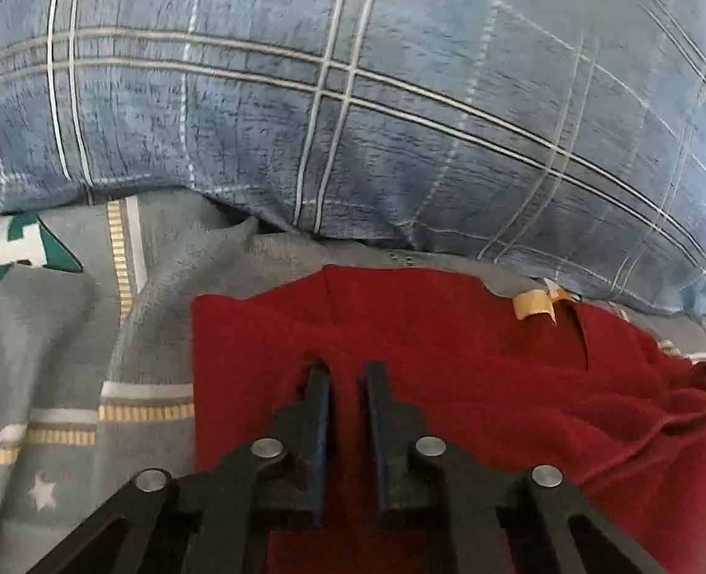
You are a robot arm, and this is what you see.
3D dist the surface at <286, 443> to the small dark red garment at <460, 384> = 4.0 inches
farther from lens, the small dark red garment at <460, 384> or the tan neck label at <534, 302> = the tan neck label
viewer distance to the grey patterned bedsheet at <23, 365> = 4.6 inches
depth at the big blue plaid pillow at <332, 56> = 6.3 inches
